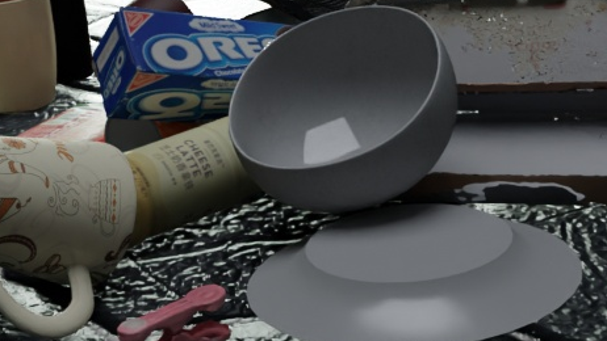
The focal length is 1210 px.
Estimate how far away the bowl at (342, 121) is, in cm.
70.0
